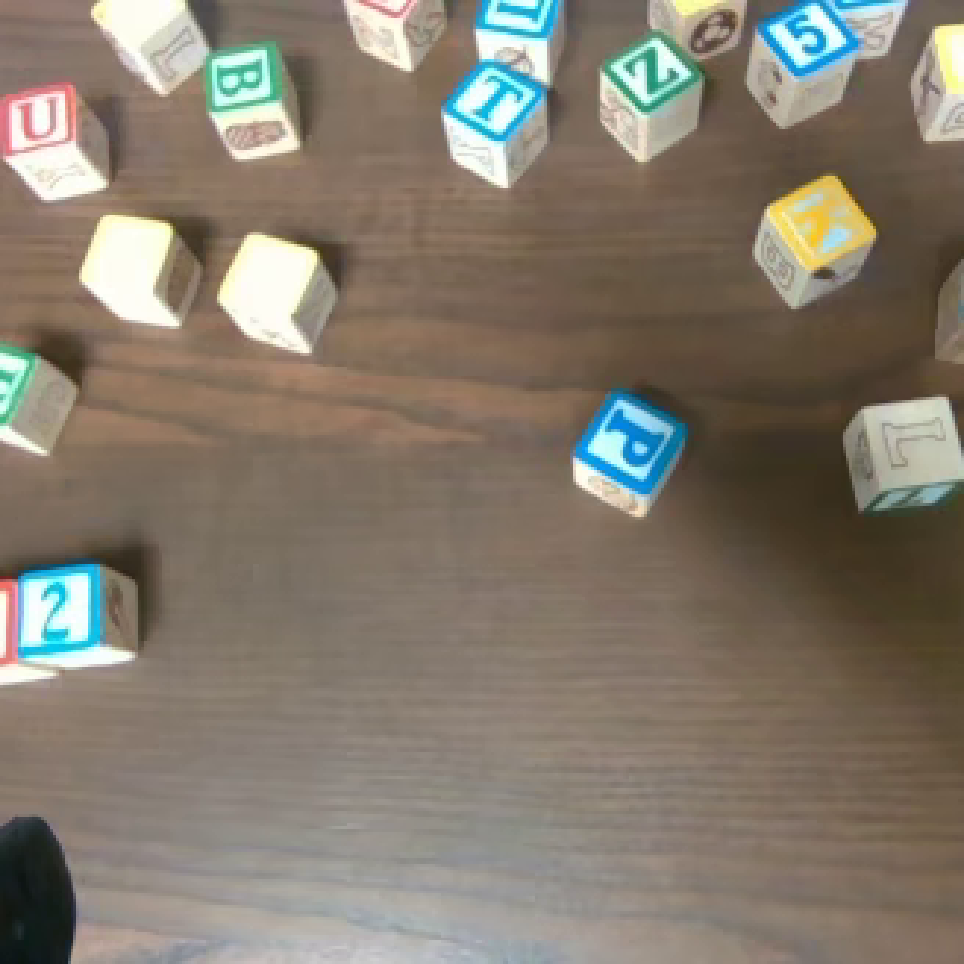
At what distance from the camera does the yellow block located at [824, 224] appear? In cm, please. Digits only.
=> 34.2
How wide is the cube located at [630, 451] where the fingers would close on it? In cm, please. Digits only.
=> 3.1
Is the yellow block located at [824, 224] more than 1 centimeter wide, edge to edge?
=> Yes.
